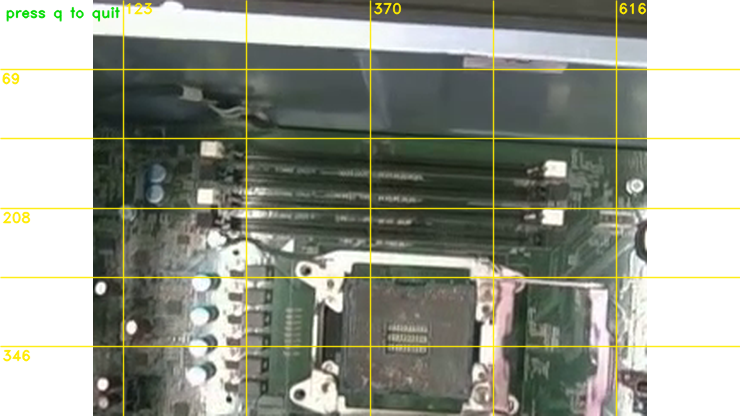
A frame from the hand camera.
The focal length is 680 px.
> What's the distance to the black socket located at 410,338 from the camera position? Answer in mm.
Approx. 300 millimeters
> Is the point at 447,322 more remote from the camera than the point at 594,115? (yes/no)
Yes
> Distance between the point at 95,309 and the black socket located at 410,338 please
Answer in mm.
Approx. 141 millimeters
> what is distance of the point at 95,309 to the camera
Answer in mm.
Approx. 309 millimeters
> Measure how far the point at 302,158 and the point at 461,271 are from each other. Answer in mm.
Approx. 88 millimeters
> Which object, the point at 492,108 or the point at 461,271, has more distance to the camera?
The point at 461,271
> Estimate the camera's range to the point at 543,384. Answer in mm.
Approx. 298 millimeters
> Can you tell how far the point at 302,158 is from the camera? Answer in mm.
Approx. 314 millimeters
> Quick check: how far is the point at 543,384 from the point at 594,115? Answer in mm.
Approx. 124 millimeters
